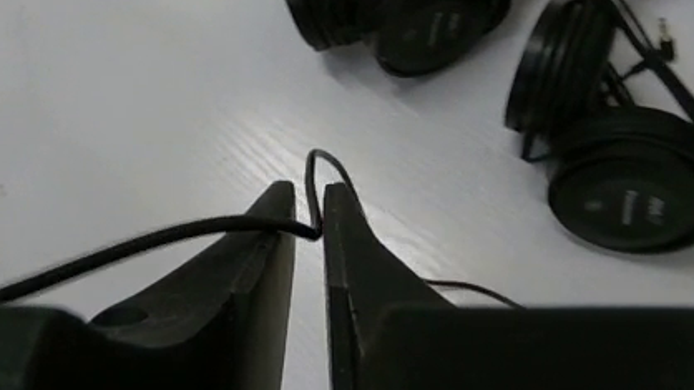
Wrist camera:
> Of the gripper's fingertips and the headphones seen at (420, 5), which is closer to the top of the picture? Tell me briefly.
The headphones seen at (420, 5) is nearer the top of the picture than the gripper's fingertips.
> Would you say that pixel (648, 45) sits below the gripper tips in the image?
No.
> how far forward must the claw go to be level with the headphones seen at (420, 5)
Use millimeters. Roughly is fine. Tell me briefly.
About 157 millimeters along the axis.
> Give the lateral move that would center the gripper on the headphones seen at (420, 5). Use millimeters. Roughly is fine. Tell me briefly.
Close to 46 millimeters to the right.
